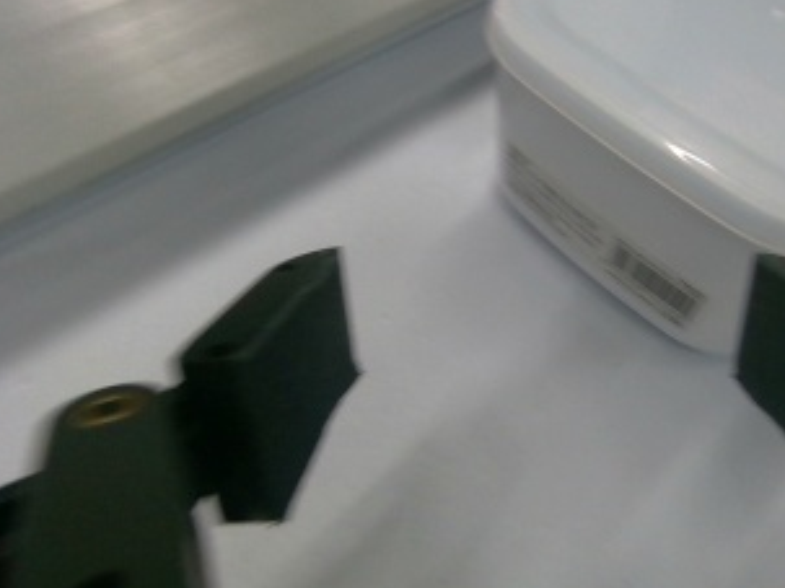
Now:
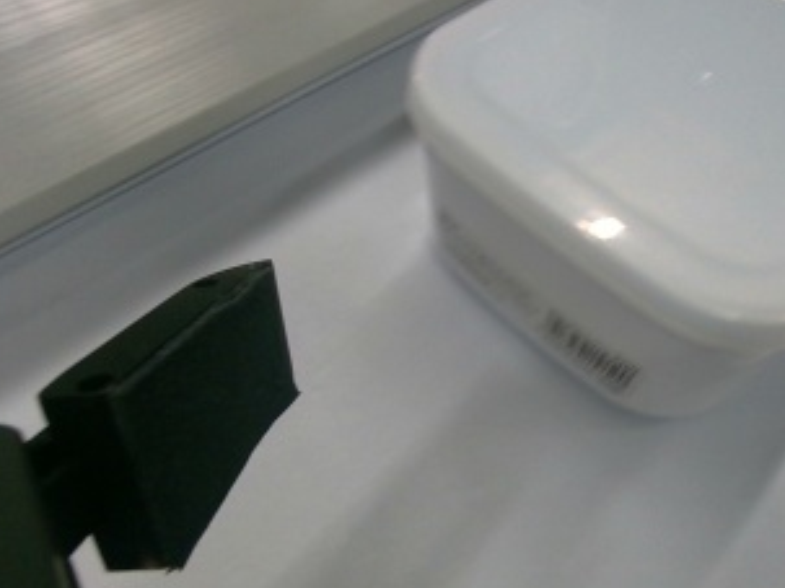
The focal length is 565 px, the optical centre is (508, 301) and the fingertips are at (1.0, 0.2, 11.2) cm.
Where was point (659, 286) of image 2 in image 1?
[737, 198]
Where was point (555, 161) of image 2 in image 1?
[634, 86]
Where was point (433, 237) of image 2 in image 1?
[500, 179]
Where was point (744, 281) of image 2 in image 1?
out of view
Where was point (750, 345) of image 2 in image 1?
out of view
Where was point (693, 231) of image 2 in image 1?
[770, 151]
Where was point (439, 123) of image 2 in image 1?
[521, 53]
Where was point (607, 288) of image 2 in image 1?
[683, 204]
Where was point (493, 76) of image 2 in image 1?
[573, 13]
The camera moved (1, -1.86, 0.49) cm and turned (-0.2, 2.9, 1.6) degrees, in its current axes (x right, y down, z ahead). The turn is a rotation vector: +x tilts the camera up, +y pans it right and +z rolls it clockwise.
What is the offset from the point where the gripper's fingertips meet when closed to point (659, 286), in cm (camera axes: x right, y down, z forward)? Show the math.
Match in image 1: (737, 198)
Lens distortion: small
Without the rotation = (737, 198) rotated by (0.2, -2.9, -1.6) degrees = (702, 192)
Parallax in y = 192 - 286 = -94 px
Pixels from centre = 192 - 301 = -109 px
Depth = (focal length * move down - pixels from centre * move ahead) / parallax = (565 * (-1.86) - (-109) * 0.49) / (-94) = (-1050.9 - (-53.41)) / (-94) = -997.49 / (-94) = 10.6 cm
Right of the camera = (x - centre x) * depth / focal length = (659 - 508) * 10.6 / 565 = 2.8 cm
Down from the camera = (y - centre y) * depth / focal length = (286 - 301) * 10.6 / 565 = -0.3 cm
Offset = (right, down, depth) - fingertips = (2.8, -0.3, 10.6) - (1.0, 0.2, 11.2) = (1.8, -0.5, -0.6) cm
Between the fingers? yes
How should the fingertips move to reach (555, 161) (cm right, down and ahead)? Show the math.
Match in image 1: (634, 86)
Lens distortion: small
Without the rotation = (634, 86) rotated by (0.2, -2.9, -1.6) degrees = (598, 83)
Parallax in y = 83 - 161 = -78 px
Pixels from centre = 83 - 301 = -218 px
Depth = (focal length * move down - pixels from centre * move ahead) / parallax = (565 * (-1.86) - (-218) * 0.49) / (-78) = (-1050.9 - (-106.82)) / (-78) = -944.08 / (-78) = 12.1 cm
Right of the camera = (x - centre x) * depth / focal length = (555 - 508) * 12.1 / 565 = 1.0 cm
Down from the camera = (y - centre y) * depth / focal length = (161 - 301) * 12.1 / 565 = -3.0 cm
Offset = (right, down, depth) - fingertips = (1.0, -3.0, 12.1) - (1.0, 0.2, 11.2) = (0.0, -3.2, 0.9) cm
Between the fingers? no
